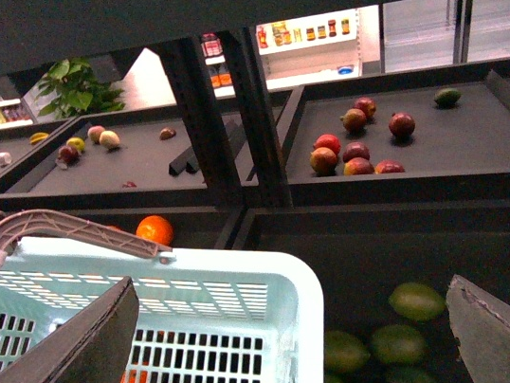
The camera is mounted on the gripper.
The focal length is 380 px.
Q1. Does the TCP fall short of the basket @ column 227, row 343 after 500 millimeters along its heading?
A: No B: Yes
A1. A

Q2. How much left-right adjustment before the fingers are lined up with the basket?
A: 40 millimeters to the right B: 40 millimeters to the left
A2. B

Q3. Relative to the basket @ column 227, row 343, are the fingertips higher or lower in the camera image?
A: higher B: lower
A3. A

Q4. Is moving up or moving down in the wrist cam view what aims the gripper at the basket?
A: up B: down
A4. B

